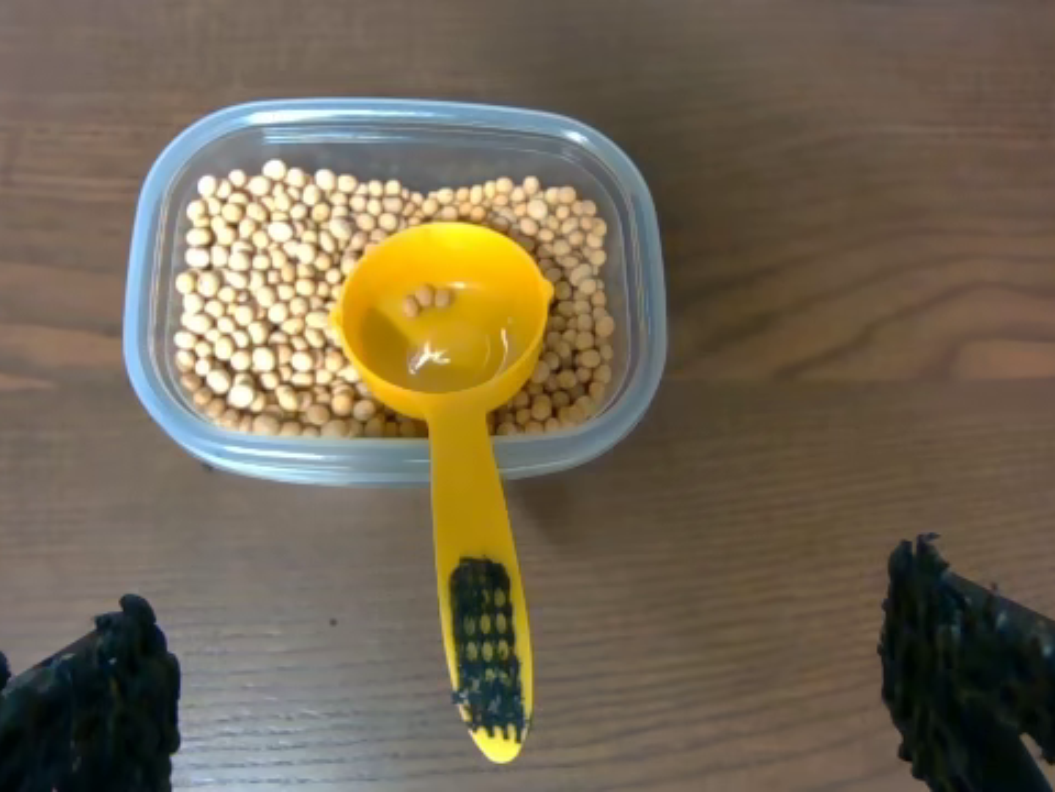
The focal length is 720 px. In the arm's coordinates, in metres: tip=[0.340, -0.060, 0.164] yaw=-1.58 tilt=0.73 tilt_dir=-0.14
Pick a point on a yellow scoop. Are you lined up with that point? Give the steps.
Yellow scoop: at (442, 355)
Where the gripper would land if lowered straight down: (459, 633)
Offset right in the picture ≈ -0.006 m
Offset up in the picture ≈ 0.088 m
Picture right, in the arm's axes = (cos(yaw), sin(yaw)) = (cos(-1.58), sin(-1.58)) = (-0.009, -1.000)
Picture up, in the arm's axes = (-sin(yaw), cos(yaw)) = (1.000, -0.009)
Move = offset right × picture right + offset up × picture up = -0.006 × (-0.009, -1.000) + 0.088 × (1.000, -0.009) = (0.088, 0.005) m
Goal = tip + move = (0.340, -0.060) + (0.088, 0.005) = (0.428, -0.055) m
Distance to move = √(0.088² + 0.005²) = 0.088 m
Lined up (within 0.02 m)? 0.088 ≥ 0.02, so no
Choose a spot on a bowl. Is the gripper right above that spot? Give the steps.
Bowl: at (431, 144)
Where the gripper would land if lowered straight down: (459, 633)
Offset right in the picture ≈ -0.012 m
Offset up in the picture ≈ 0.155 m
Picture right, in the arm's axes = (cos(yaw), sin(yaw)) = (cos(-1.58), sin(-1.58)) = (-0.009, -1.000)
Picture up, in the arm's axes = (-sin(yaw), cos(yaw)) = (1.000, -0.009)
Move = offset right × picture right + offset up × picture up = -0.012 × (-0.009, -1.000) + 0.155 × (1.000, -0.009) = (0.155, 0.011) m
Goal = tip + move = (0.340, -0.060) + (0.155, 0.011) = (0.495, -0.049) m
Distance to move = √(0.155² + 0.011²) = 0.155 m
Lined up (within 0.02 m)? 0.155 ≥ 0.02, so no
